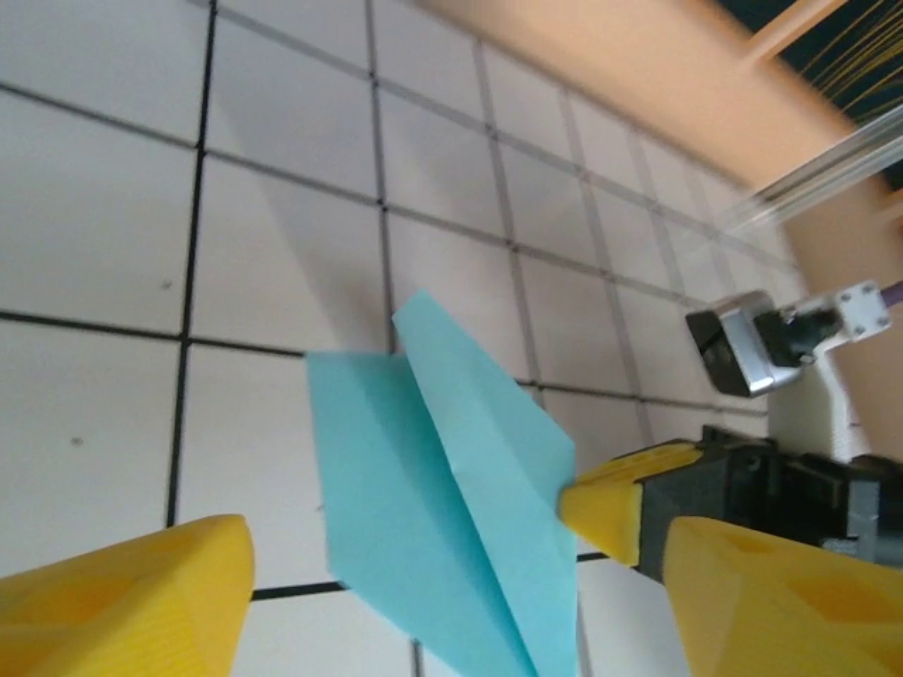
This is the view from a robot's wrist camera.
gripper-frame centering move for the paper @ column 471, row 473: 0.3 inches to the right, 3.5 inches down
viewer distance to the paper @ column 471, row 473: 9.6 inches
